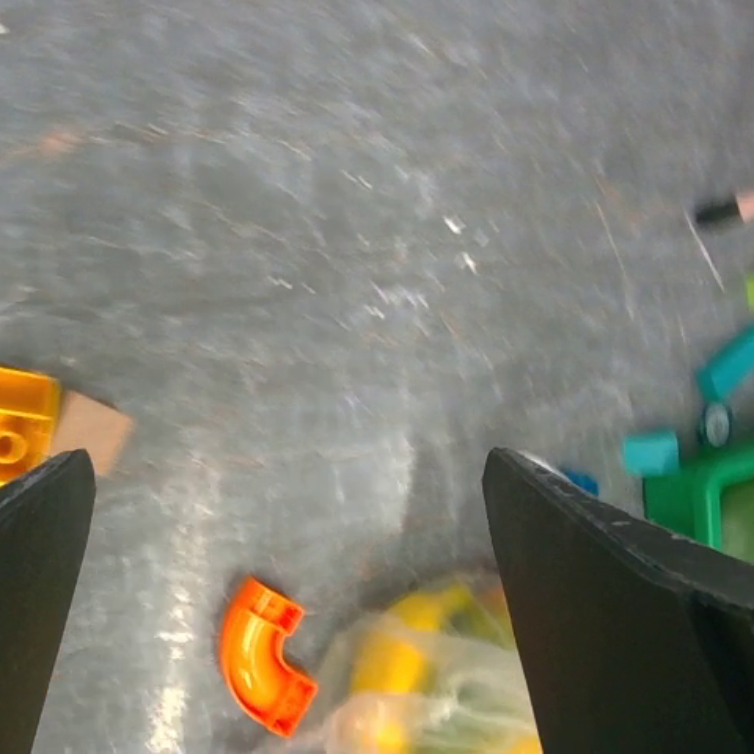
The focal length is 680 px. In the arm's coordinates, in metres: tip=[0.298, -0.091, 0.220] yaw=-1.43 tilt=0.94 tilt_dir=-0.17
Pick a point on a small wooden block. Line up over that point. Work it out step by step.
Small wooden block: at (93, 428)
Going straight down, the gripper lands at: (127, 413)
Gap right in the picture: about -0.020 m
Gap up in the picture: about -0.005 m
Picture right, in the arm's axes = (cos(yaw), sin(yaw)) = (cos(-1.43), sin(-1.43)) = (0.140, -0.990)
Picture up, in the arm's axes = (-sin(yaw), cos(yaw)) = (0.990, 0.140)
Move = gap right * picture right + gap up * picture up = -0.020 * (0.140, -0.990) + (-0.005) * (0.990, 0.140) = (-0.008, 0.019) m
Target = tip + move = (0.298, -0.091) + (-0.008, 0.019) = (0.290, -0.072) m
Distance to move = sqrt((-0.008)^2 + 0.019^2) = 0.021 m
Lined up already (within 0.02 m)? 0.021 >= 0.02, so no
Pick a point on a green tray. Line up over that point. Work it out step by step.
Green tray: at (680, 495)
Going straight down, the gripper lands at: (127, 413)
Gap right in the picture: about 0.364 m
Gap up in the picture: about -0.063 m
Picture right, in the arm's axes = (cos(yaw), sin(yaw)) = (cos(-1.43), sin(-1.43)) = (0.140, -0.990)
Picture up, in the arm's axes = (-sin(yaw), cos(yaw)) = (0.990, 0.140)
Move = gap right * picture right + gap up * picture up = 0.364 * (0.140, -0.990) + (-0.063) * (0.990, 0.140) = (-0.011, -0.369) m
Target = tip + move = (0.298, -0.091) + (-0.011, -0.369) = (0.287, -0.460) m
Distance to move = sqrt((-0.011)^2 + (-0.369)^2) = 0.369 m
Lined up already (within 0.02 m)? 0.369 >= 0.02, so no
